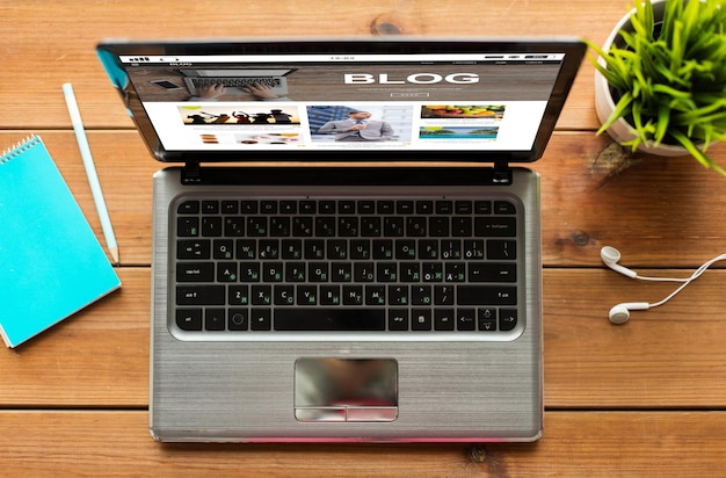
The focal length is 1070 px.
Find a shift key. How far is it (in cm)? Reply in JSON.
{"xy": [486, 295], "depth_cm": 88.2}
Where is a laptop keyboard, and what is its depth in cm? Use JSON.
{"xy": [345, 266], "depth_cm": 88.5}
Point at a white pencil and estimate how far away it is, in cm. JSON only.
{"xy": [91, 169], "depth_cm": 93.0}
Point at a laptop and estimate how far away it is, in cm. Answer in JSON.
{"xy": [348, 236], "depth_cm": 88.9}
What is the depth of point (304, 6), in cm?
93.9
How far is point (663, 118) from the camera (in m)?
0.805
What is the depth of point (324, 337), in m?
0.886
